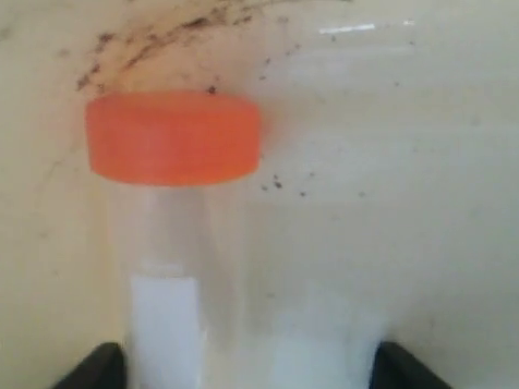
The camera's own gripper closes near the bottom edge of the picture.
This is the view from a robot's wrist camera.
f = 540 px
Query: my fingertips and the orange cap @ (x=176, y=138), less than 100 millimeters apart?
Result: Yes.
